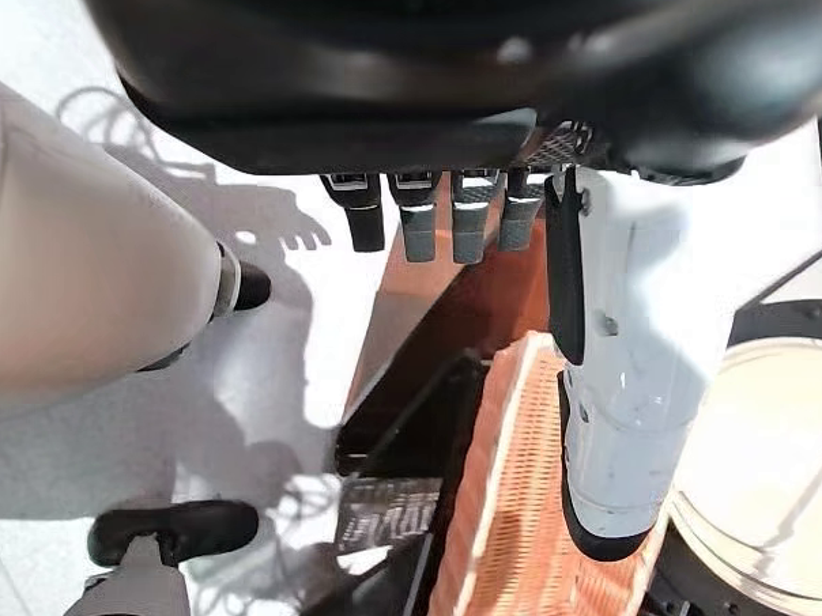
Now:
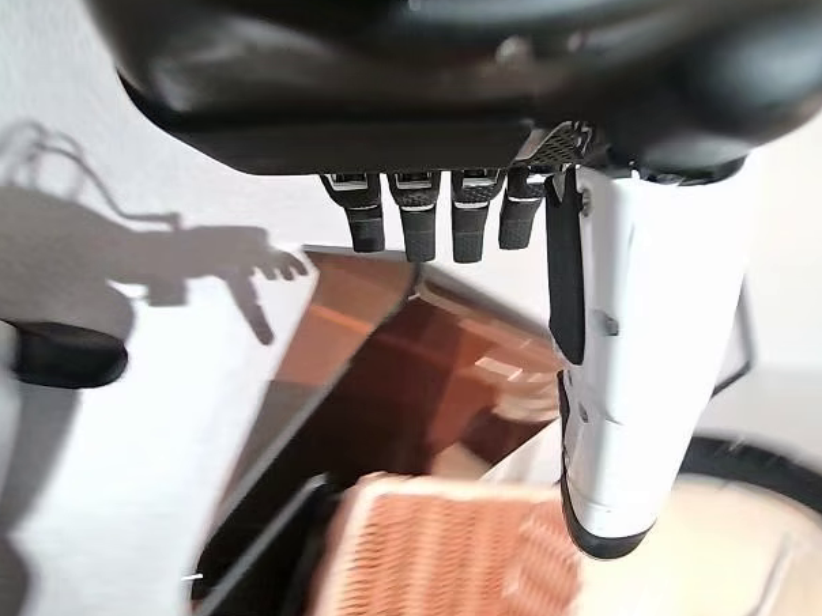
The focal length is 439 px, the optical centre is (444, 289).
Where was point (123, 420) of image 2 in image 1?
[272, 333]
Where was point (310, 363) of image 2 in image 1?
[410, 274]
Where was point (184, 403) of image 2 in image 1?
[316, 315]
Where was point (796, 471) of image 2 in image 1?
out of view
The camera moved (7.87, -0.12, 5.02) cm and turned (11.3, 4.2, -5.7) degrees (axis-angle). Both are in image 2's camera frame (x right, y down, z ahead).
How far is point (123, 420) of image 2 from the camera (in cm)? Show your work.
Match in image 1: (272, 333)
Lens distortion: small
Corrected for the turn = (272, 333) rotated by (-11.3, -4.2, 5.7) degrees = (218, 406)
Parallax in x = 218 - 123 = 95 px
Pixels from centre = 218 - 444 = -226 px
Depth = (focal length × move right - pixels from centre × move ahead) / parallax = (439 × 7.87 - (-226) × 5.02) / 95 = (3454.93 - (-1134.52)) / 95 = 4589.45 / 95 = 48.3 cm
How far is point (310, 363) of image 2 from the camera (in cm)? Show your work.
Match in image 1: (410, 274)
Lens distortion: small
Corrected for the turn = (410, 274) rotated by (-11.3, -4.2, 5.7) degrees = (374, 356)
Parallax in x = 374 - 310 = 64 px
Pixels from centre = 374 - 444 = -70 px
Depth = (focal length × move right - pixels from centre × move ahead) / parallax = (439 × 7.87 - (-70) × 5.02) / 64 = (3454.93 - (-351.4)) / 64 = 3806.33 / 64 = 59.5 cm
